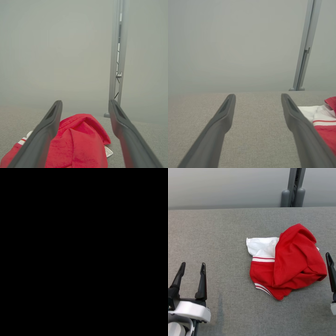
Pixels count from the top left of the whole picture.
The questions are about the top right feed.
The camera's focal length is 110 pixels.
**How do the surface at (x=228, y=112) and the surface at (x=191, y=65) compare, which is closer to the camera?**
The surface at (x=228, y=112)

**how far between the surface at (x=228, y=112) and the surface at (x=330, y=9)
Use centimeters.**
78.1 cm

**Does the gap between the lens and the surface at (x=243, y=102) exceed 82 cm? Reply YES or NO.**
NO

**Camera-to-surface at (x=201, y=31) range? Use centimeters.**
59.6 cm

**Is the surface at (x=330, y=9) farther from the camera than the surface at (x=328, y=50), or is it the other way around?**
The surface at (x=328, y=50)

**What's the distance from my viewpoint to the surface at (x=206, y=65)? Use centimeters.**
66.9 cm

